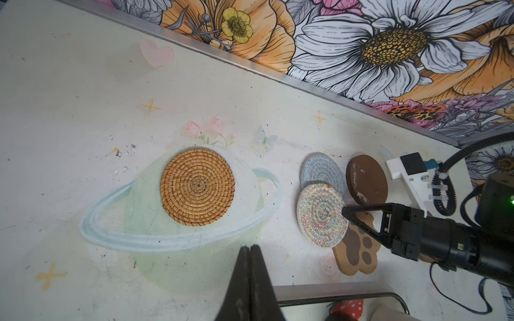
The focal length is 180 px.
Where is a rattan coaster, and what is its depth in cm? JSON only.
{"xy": [197, 179], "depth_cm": 26.9}
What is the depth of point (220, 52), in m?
0.362
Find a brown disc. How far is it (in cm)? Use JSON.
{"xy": [366, 181], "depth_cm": 38.6}
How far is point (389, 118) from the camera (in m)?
0.520
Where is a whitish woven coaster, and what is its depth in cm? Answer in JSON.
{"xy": [322, 222], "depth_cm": 32.0}
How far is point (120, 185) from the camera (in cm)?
23.9
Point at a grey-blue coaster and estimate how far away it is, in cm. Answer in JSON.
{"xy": [320, 169], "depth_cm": 35.9}
